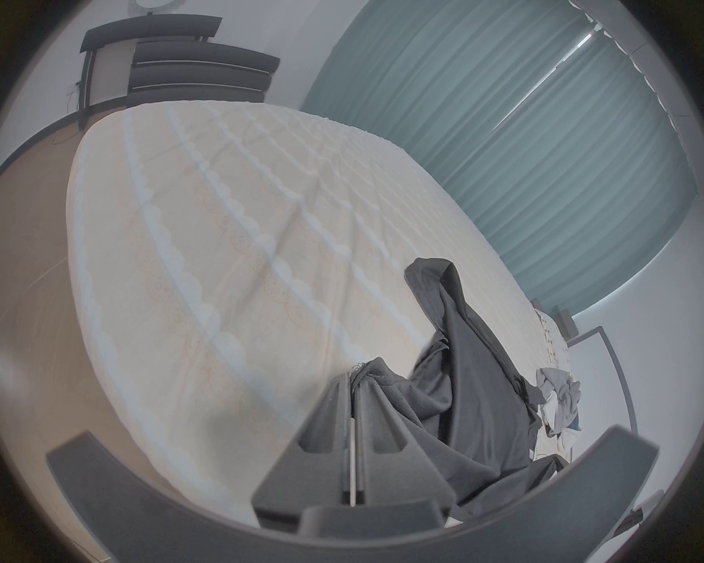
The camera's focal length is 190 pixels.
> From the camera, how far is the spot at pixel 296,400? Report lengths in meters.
0.118 meters, roughly.
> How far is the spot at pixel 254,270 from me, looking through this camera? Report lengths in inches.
5.9 inches, roughly.
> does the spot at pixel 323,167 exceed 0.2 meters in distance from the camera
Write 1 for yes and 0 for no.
1
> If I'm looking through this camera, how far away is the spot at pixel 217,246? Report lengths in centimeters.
Looks like 14.0 centimeters.
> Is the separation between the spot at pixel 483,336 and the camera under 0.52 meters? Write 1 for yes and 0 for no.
1
